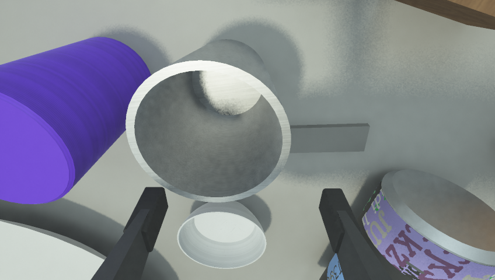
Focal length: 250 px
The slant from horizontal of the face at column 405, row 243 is 56°.
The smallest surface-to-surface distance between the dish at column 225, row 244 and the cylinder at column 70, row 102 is 71 mm.
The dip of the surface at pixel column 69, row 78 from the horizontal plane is 90°.
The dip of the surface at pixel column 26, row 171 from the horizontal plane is 0°.
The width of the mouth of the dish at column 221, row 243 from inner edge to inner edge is 61 mm.
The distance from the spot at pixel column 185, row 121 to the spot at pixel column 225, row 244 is 126 mm.
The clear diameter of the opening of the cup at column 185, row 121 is 49 mm.
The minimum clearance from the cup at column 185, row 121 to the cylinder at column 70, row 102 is 15 mm.
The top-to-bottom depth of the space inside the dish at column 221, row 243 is 17 mm.
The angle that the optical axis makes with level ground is 58°.
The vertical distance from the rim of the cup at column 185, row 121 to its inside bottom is 61 mm.
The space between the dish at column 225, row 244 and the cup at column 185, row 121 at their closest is 55 mm.
